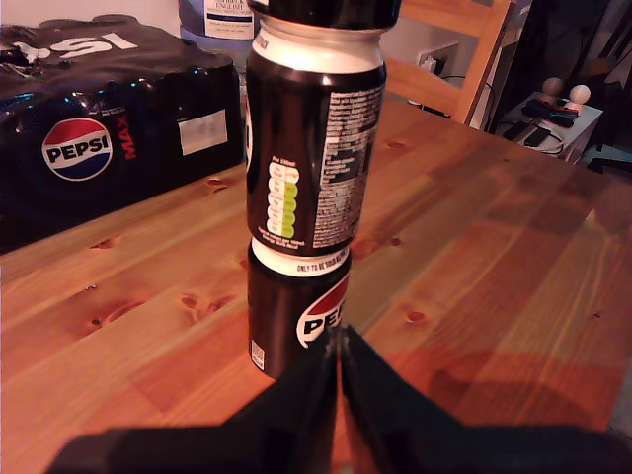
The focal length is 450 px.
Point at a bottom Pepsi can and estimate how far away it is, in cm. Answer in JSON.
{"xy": [297, 293], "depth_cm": 25.6}
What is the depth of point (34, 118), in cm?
36.5
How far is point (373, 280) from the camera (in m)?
0.409
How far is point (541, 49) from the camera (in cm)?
263.9
